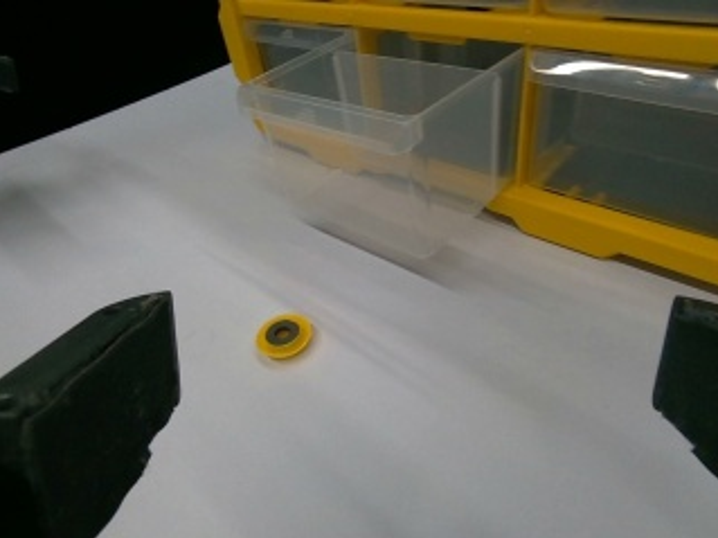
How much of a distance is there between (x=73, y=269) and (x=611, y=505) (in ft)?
1.129

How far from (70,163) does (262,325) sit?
0.342 m

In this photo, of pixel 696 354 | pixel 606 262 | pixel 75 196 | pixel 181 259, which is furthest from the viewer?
pixel 75 196

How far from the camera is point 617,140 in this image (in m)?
0.245

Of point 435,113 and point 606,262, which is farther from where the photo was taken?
point 606,262

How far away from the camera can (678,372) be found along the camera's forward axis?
0.075 m

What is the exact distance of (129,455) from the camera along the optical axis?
7.5cm

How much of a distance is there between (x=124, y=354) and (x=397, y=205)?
0.183 m

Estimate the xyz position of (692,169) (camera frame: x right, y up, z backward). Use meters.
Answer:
(0.158, 0.047, -0.228)

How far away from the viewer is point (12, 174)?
0.485 m

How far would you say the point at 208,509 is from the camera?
0.194m

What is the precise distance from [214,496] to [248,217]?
0.680 ft

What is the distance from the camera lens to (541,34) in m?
0.236

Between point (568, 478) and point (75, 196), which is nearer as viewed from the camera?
point (568, 478)

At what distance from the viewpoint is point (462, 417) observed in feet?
0.684

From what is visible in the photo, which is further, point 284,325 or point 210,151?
point 210,151

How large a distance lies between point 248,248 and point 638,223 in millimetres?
233

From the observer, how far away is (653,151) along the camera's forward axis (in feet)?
0.772

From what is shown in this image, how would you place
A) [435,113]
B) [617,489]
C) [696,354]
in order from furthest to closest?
[435,113], [617,489], [696,354]

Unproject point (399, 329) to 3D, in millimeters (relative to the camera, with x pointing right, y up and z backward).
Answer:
(21, -31, -252)

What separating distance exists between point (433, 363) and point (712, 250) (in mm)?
147

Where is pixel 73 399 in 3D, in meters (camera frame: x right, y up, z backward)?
(-0.037, -0.017, -0.063)

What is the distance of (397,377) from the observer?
230 mm
